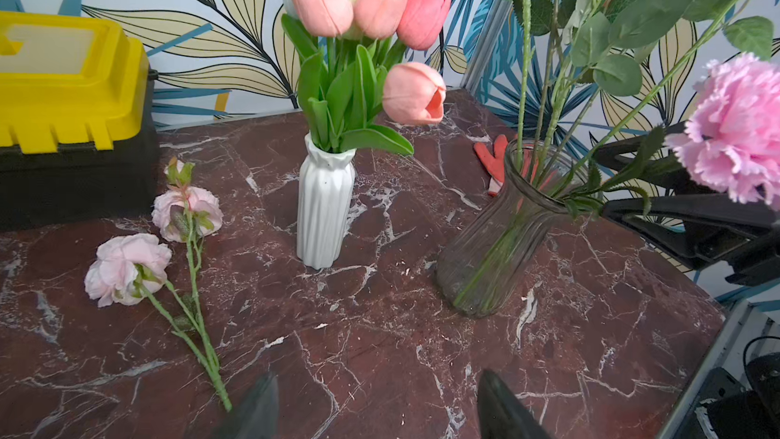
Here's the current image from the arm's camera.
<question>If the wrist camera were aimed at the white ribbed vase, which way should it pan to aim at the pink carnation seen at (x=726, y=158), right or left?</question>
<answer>right</answer>
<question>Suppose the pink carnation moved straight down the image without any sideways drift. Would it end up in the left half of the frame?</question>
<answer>no</answer>
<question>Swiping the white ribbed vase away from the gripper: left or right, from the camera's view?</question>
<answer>left</answer>
